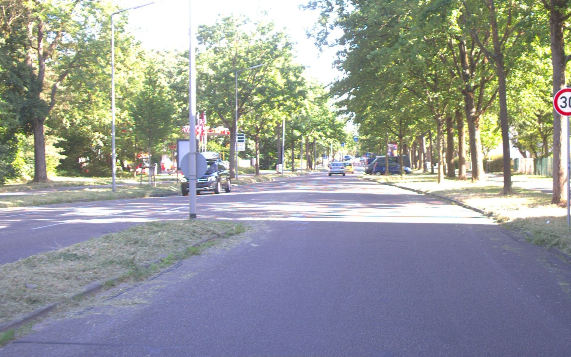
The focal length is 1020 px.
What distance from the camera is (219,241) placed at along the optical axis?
18007 millimetres

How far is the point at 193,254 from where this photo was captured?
15526 mm

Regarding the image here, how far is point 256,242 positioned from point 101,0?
39282 millimetres

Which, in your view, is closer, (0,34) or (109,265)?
(109,265)

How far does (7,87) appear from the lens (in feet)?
178

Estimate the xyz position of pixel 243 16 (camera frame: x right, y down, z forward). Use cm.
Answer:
(-309, -1197, 7749)

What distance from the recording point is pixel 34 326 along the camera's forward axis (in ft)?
29.9

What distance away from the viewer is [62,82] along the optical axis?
5970 centimetres

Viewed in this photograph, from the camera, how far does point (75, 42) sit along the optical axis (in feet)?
204

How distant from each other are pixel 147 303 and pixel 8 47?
4589cm

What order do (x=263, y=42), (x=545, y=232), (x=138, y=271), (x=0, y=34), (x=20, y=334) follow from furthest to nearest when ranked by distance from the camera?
1. (x=263, y=42)
2. (x=0, y=34)
3. (x=545, y=232)
4. (x=138, y=271)
5. (x=20, y=334)

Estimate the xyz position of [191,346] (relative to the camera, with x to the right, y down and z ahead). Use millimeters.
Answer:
(-745, 1386, 8292)

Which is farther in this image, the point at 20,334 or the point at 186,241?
the point at 186,241

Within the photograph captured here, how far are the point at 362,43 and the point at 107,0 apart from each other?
50.2 ft

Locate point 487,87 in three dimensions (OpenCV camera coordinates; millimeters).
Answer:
(10222, -4331, 50996)

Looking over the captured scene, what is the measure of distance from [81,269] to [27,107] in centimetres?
4289

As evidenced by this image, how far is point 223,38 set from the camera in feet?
253

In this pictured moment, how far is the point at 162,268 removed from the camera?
13.7 metres

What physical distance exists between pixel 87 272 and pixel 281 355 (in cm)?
515

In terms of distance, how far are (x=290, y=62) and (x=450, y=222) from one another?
56152 mm

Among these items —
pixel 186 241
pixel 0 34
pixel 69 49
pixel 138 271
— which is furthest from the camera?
pixel 69 49

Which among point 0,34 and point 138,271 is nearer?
point 138,271

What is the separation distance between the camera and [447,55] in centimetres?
5534
